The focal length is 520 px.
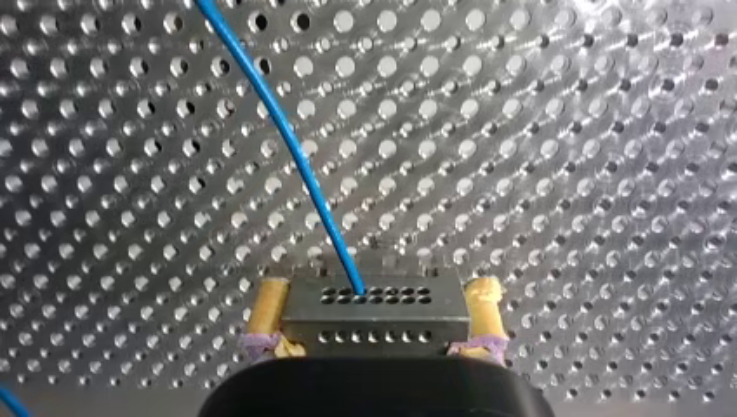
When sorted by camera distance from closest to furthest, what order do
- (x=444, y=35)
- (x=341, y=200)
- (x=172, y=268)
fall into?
(x=444, y=35) → (x=341, y=200) → (x=172, y=268)

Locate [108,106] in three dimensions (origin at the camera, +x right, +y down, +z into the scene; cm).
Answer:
(-13.2, -5.9, 26.5)

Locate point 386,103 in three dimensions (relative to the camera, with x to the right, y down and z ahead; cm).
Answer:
(0.8, -5.8, 25.4)

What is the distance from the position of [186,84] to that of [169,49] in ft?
0.056

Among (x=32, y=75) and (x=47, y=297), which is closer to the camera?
(x=32, y=75)

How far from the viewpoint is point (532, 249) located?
0.915 ft

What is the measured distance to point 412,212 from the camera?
27.5cm

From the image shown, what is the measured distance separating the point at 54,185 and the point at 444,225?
0.209m

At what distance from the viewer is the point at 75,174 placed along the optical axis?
276 mm

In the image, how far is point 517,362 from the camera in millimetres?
307

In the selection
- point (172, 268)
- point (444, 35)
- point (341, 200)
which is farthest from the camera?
point (172, 268)

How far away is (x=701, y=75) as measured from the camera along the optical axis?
0.794 ft

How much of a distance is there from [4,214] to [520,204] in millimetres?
279

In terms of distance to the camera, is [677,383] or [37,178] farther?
[677,383]

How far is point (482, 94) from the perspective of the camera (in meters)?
0.250

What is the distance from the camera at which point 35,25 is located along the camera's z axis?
0.249 m

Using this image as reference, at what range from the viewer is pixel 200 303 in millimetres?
303

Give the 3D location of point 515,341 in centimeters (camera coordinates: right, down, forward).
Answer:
(8.3, 6.8, 30.1)

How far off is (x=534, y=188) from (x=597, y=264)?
57 millimetres

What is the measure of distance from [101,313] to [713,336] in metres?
0.350

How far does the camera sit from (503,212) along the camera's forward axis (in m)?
0.272

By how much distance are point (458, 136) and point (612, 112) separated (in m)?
0.073

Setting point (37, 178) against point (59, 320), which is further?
point (59, 320)
